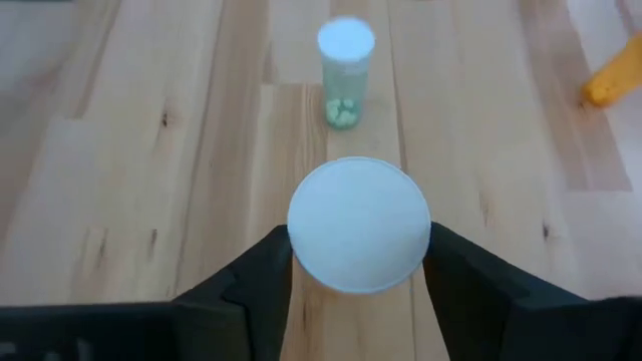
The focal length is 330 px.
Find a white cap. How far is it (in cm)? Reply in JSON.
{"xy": [357, 214], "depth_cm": 10.0}
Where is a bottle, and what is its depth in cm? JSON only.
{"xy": [346, 35], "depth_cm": 15.0}
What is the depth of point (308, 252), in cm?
9.7
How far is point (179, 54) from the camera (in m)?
0.225
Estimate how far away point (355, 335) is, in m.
0.159
